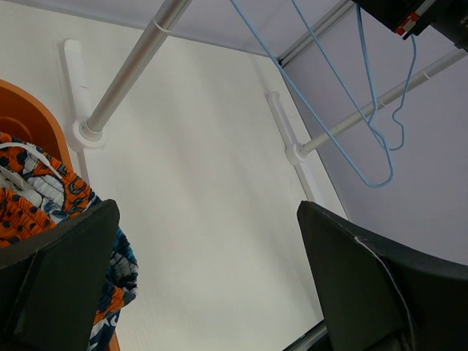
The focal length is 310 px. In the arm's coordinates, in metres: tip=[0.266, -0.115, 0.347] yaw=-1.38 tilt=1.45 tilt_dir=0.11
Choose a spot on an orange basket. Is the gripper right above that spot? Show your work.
Orange basket: pixel (1, 103)
Spot straight below the gripper: (59, 298)
Error right in the picture ≈ -0.122 m
Error up in the picture ≈ 0.151 m
Picture right, in the arm's axes = (cos(yaw), sin(yaw)) = (cos(-1.38), sin(-1.38)) = (0.190, -0.982)
Picture up, in the arm's axes = (-sin(yaw), cos(yaw)) = (0.982, 0.190)
Move = error right * picture right + error up * picture up = -0.122 * (0.190, -0.982) + 0.151 * (0.982, 0.190) = (0.125, 0.148) m
Target = tip + move = (0.266, -0.115) + (0.125, 0.148) = (0.391, 0.033) m
Length of the move = sqrt(0.125^2 + 0.148^2) = 0.194 m
Lined up (within 0.02 m)? 0.194 >= 0.02, so no
